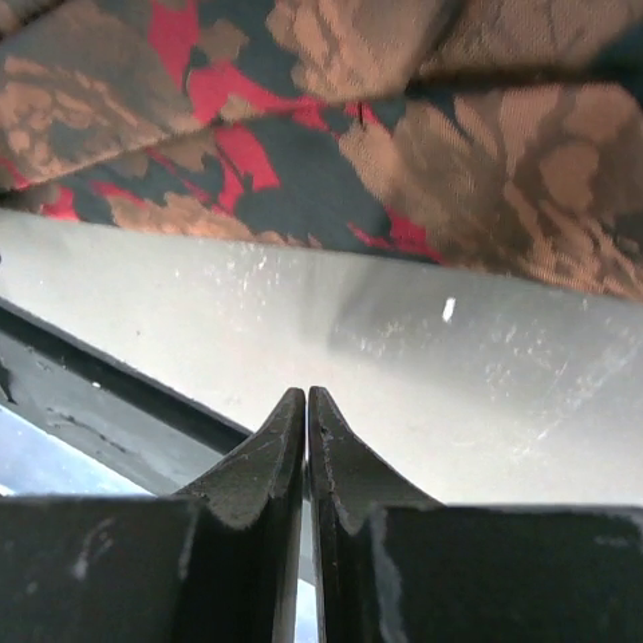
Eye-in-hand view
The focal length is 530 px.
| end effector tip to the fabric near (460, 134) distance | 8 cm. |
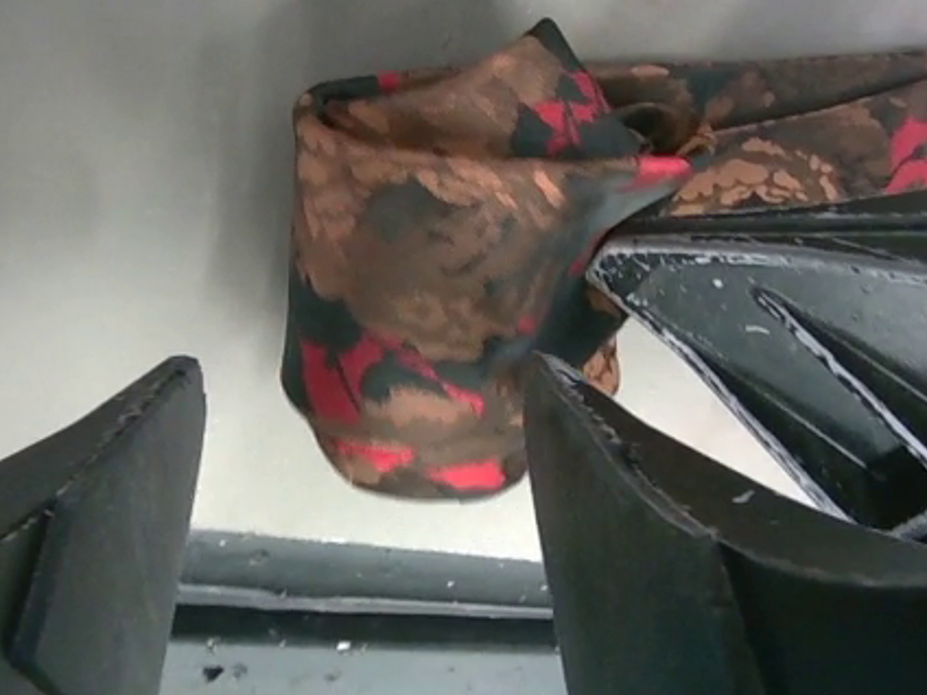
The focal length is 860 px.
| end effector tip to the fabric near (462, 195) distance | 4 cm. |
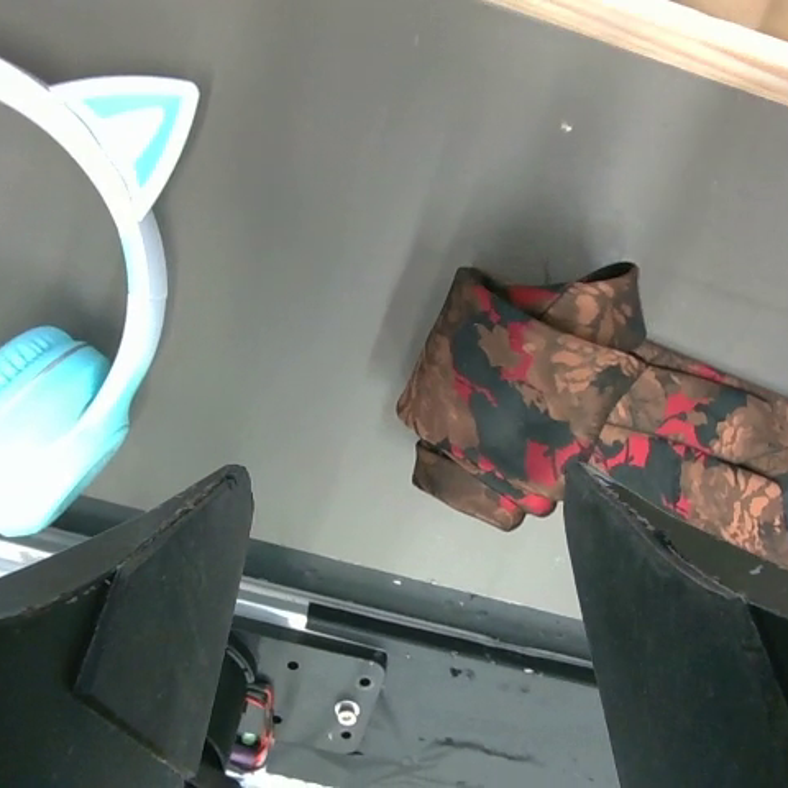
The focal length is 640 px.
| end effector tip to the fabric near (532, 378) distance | 9 cm. |
